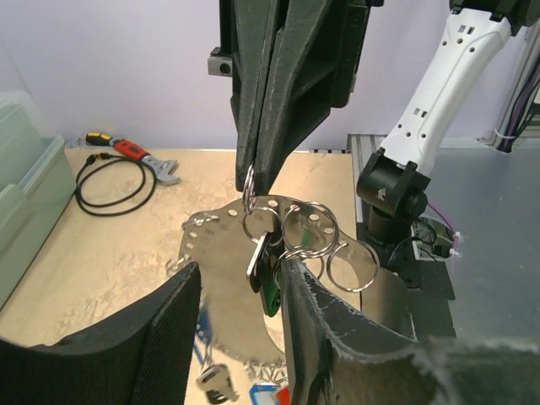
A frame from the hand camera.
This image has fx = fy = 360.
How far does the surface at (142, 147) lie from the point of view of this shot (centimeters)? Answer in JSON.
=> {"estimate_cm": 89.1}
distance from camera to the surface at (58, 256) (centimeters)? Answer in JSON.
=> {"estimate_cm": 59.4}
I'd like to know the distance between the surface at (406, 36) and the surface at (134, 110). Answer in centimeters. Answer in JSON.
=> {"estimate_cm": 59.0}
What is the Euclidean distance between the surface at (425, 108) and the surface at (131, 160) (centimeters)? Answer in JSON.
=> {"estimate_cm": 60.5}
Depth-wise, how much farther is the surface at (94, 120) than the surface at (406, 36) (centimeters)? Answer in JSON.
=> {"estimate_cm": 21.4}
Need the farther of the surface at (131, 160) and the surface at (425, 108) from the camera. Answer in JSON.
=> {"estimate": "surface at (131, 160)"}
